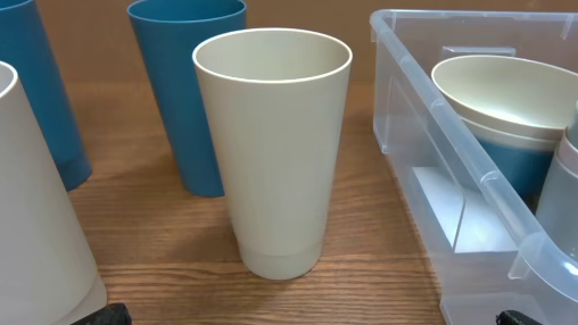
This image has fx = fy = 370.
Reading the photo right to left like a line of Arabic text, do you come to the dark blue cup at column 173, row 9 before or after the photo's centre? after
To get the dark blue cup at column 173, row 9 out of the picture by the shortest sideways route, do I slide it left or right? left
